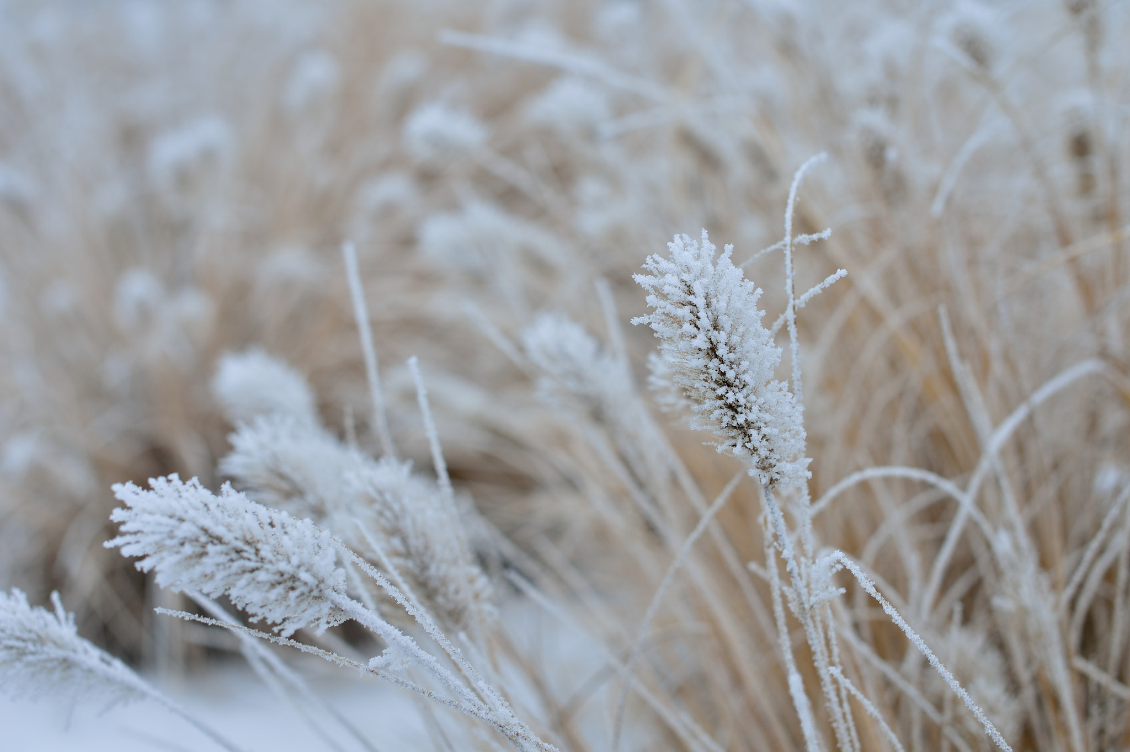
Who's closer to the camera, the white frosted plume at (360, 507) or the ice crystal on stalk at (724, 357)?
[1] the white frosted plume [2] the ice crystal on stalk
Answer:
2
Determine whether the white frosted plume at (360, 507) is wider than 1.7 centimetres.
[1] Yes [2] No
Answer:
1
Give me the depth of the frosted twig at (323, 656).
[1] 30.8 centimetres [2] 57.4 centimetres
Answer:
1
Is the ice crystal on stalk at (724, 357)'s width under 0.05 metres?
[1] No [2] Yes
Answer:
2
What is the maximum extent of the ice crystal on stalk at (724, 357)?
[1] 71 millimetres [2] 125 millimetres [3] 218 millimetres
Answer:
1
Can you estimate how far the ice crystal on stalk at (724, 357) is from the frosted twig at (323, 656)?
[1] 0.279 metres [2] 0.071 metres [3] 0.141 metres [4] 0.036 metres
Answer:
3
